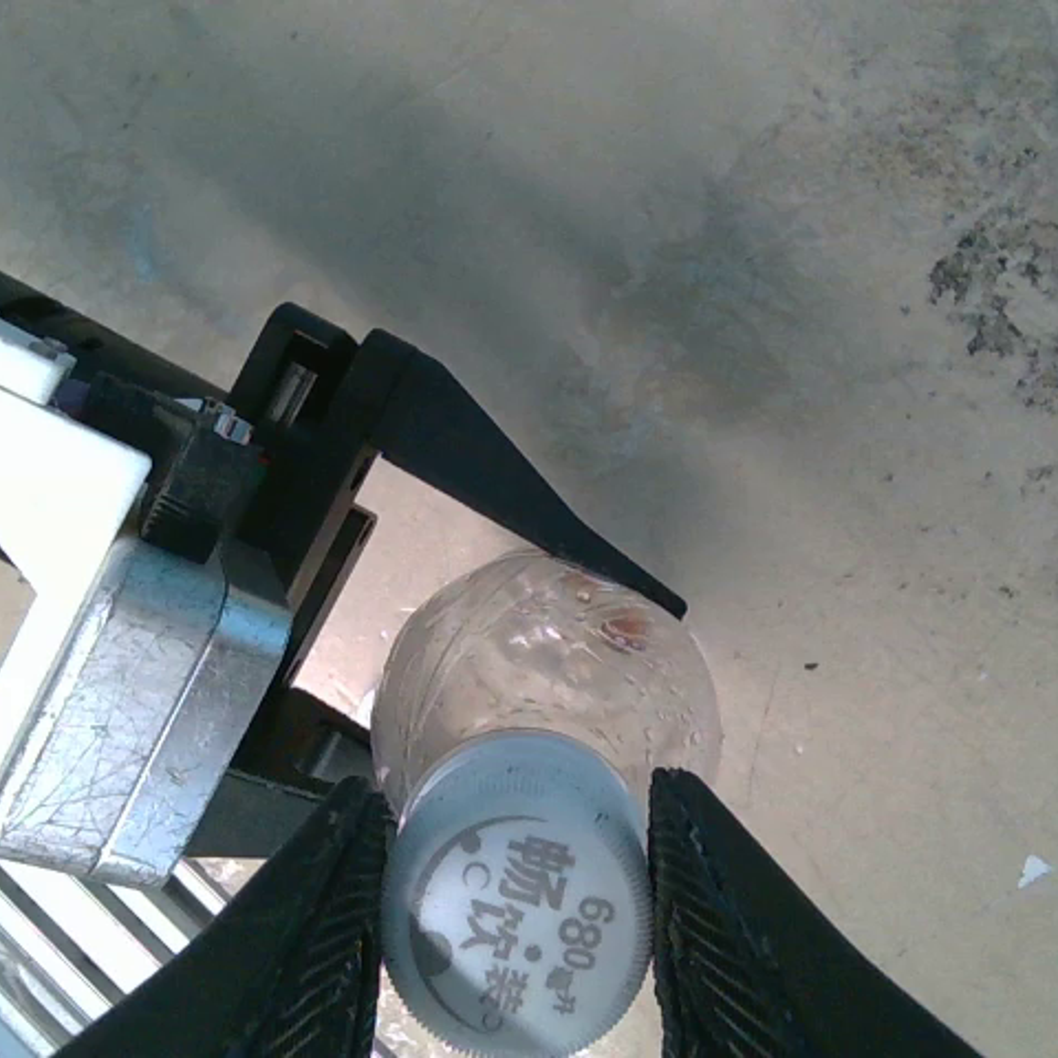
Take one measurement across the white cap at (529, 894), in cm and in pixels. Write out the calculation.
True size ≈ 2.8 cm
Endpoints: (384, 894), (649, 894)
Size in pixels = 649 - 384 = 265 px
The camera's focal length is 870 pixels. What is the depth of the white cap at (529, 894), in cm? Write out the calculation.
Depth = focal length · true size / size in pixels = 870 · 2.8 / 265 = 9.2 cm
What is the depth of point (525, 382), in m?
0.352
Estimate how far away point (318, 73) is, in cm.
36.2
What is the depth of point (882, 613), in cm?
33.5
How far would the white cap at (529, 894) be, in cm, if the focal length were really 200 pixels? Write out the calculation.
Depth = focal length · true size / size in pixels = 200 · 2.8 / 265 = 2.1 cm
